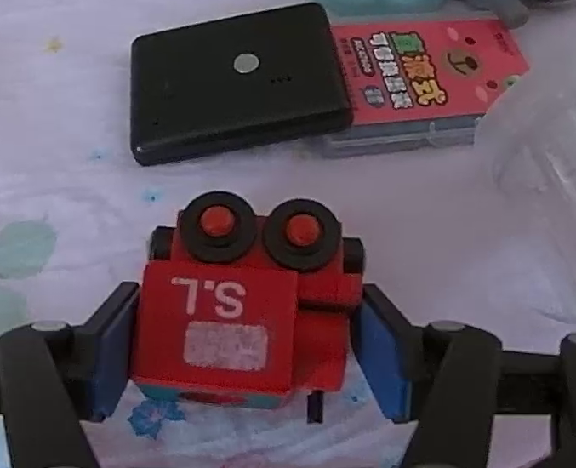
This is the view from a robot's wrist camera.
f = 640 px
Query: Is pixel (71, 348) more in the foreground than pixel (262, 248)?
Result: yes
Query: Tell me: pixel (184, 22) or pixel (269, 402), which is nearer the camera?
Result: pixel (269, 402)
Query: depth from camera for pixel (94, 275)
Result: 16.8 cm
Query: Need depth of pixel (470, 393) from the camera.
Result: 8.3 cm
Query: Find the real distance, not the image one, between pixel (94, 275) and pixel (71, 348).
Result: 6.6 cm
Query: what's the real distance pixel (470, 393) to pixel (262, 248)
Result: 7.1 cm
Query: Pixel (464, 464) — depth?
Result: 6.8 cm
